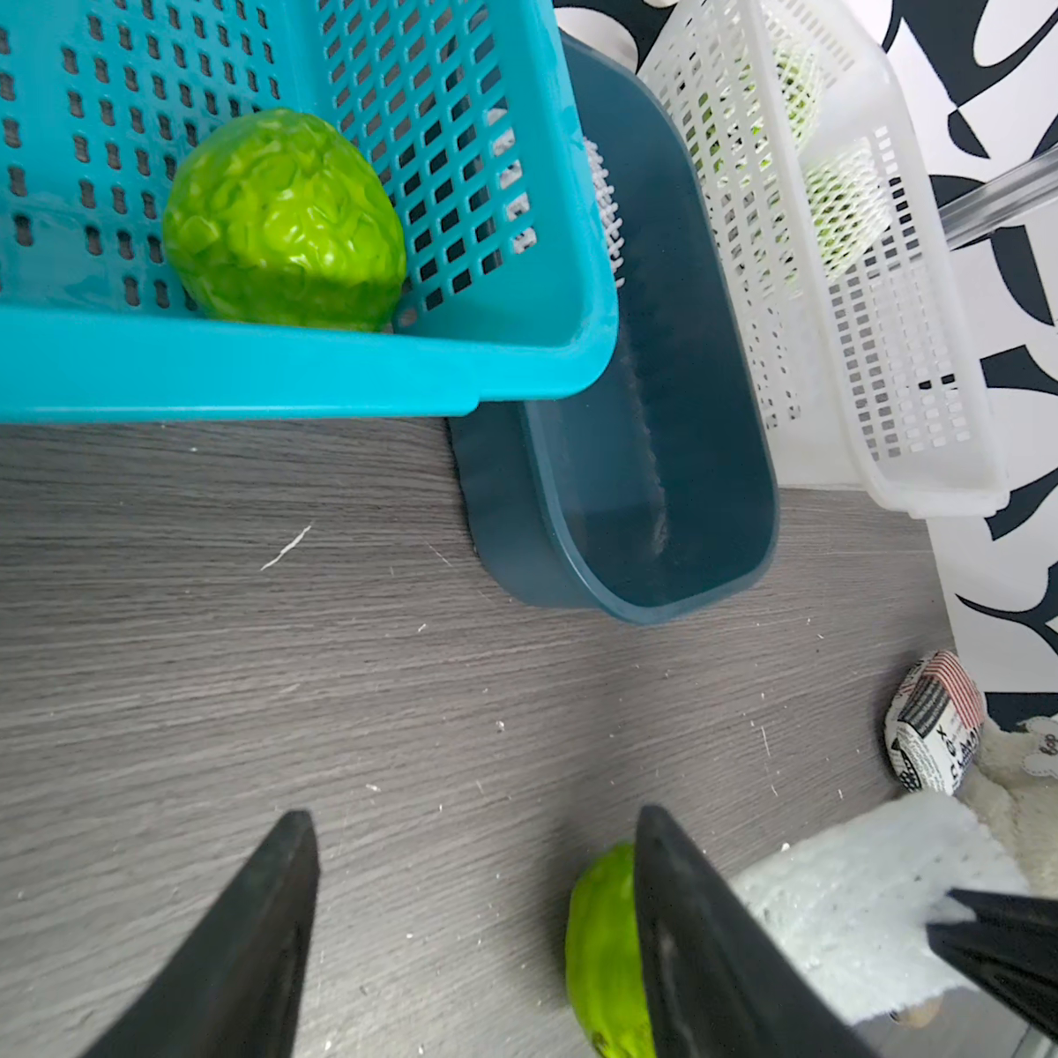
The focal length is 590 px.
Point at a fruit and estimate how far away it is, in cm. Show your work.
Pixel: (281, 229)
Endpoints: (167, 207), (401, 226)
Size in pixels = sqrt((401 - 167)**2 + (226 - 207)**2) = 235 px
True size ~ 6.9 cm
Depth = focal length * true size / size in pixels = 590 * 6.9 / 235 = 17.3 cm
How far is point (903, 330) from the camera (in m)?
0.459
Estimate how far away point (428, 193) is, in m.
0.213
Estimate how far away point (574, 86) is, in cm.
28.5
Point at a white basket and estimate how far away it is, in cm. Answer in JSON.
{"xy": [845, 438], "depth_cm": 27.6}
